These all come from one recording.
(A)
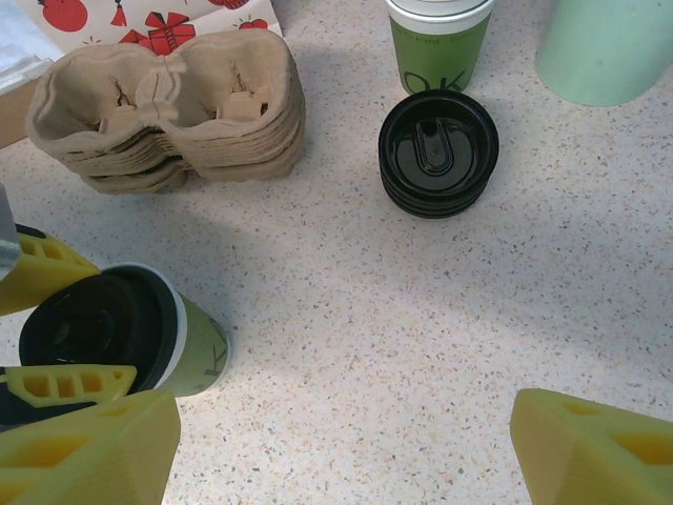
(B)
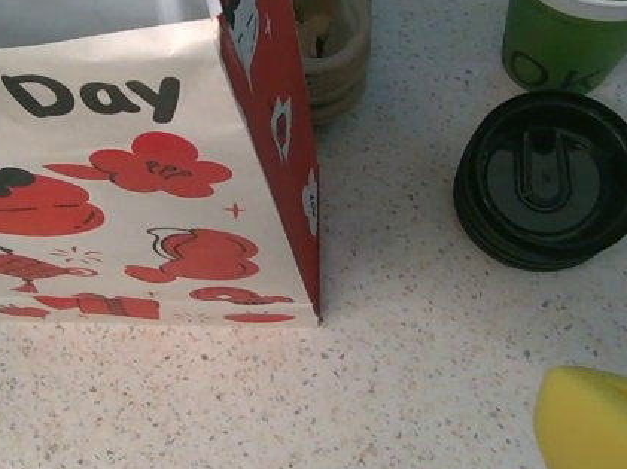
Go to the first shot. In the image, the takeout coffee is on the left.
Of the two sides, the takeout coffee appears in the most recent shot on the right.
